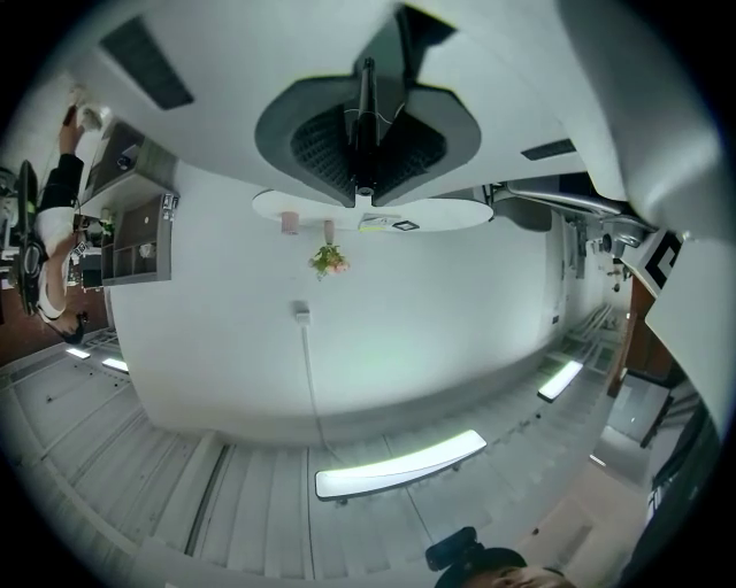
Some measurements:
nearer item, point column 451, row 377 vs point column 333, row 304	point column 333, row 304
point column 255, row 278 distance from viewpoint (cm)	105
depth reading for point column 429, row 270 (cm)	136
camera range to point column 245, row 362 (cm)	108
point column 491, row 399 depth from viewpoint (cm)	186
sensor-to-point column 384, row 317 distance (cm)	131
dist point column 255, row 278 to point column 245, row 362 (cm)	62
